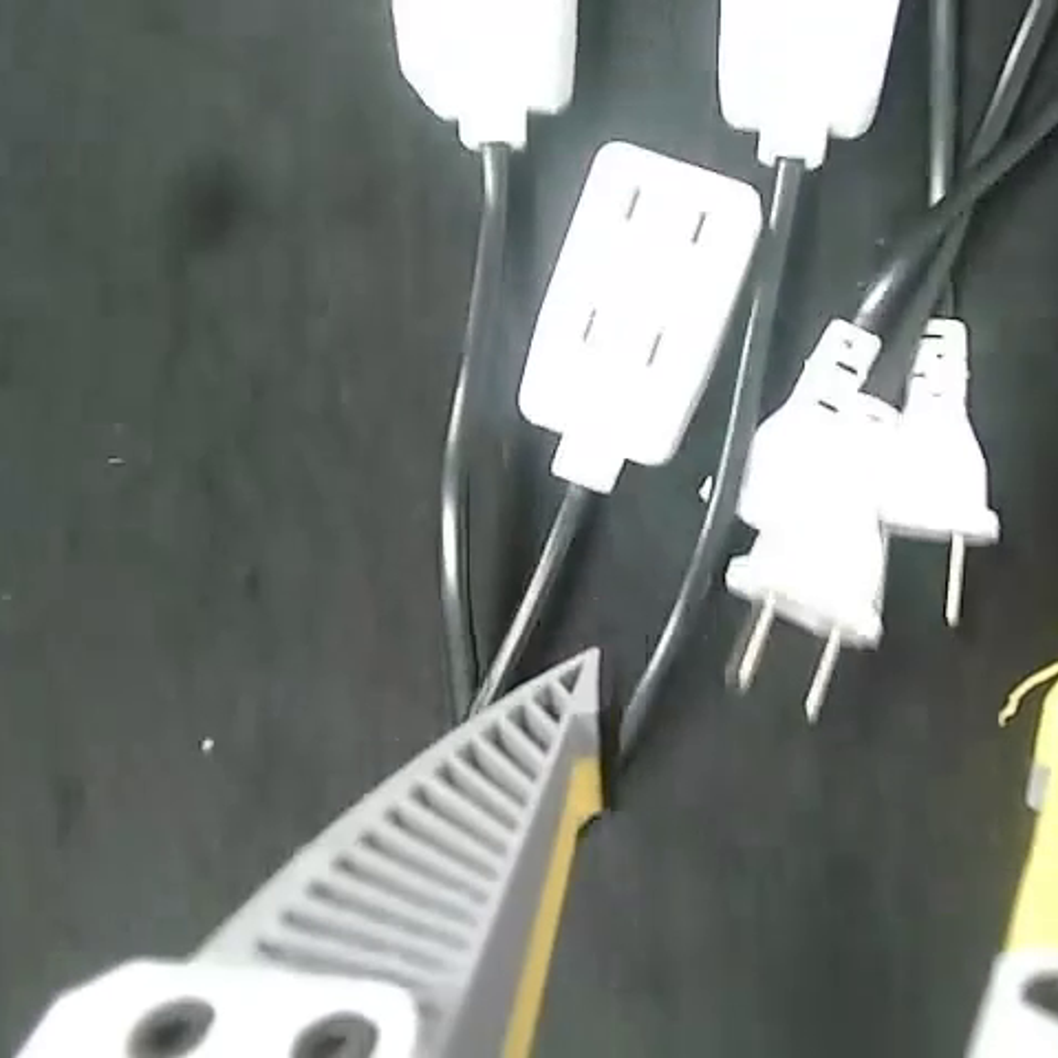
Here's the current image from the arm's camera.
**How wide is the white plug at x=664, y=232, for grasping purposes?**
0.031 metres

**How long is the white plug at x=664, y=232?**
0.057 metres

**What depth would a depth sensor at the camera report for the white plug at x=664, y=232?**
0.167 metres

